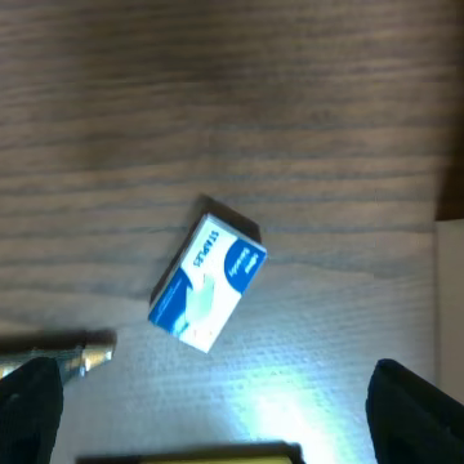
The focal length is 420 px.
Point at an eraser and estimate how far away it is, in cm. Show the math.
Pixel: (222, 258)
Endpoints: (174, 334), (238, 231)
Span in the image = √((238 − 174)² + (334 − 231)²) = 121 px
Physical span ≈ 5.3 cm
Depth = focal length × physical span / span in the image = 420 × 5.3 / 121 = 18.4 cm
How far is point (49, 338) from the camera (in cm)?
19.7
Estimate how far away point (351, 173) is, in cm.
18.9
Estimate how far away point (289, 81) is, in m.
0.182
